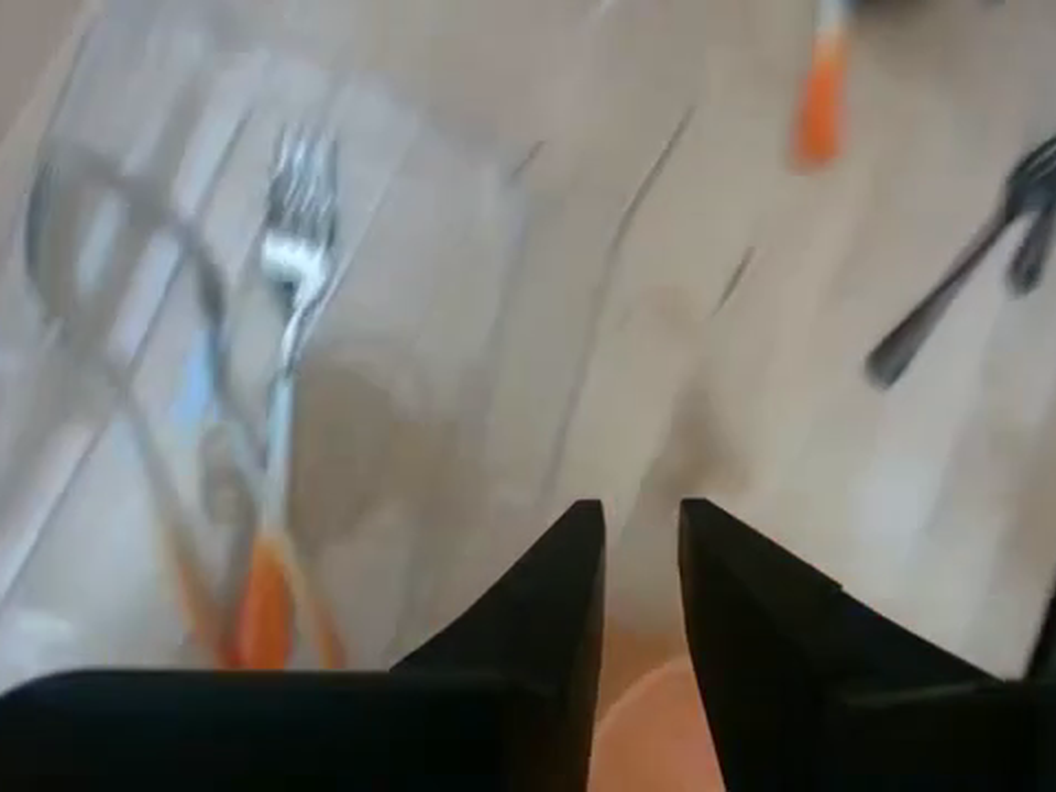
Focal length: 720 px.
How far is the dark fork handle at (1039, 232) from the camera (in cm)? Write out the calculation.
Actual span ≈ 5.6 cm
Edge pixels: (1018, 296), (1052, 193)
Span in the image = √((1052 − 1018)² + (296 − 193)²) = 108 px
Depth = focal length × actual span / span in the image = 720 × 5.6 / 108 = 37.3 cm
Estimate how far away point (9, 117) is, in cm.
20.8
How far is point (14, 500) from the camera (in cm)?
21.1
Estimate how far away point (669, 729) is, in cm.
28.3
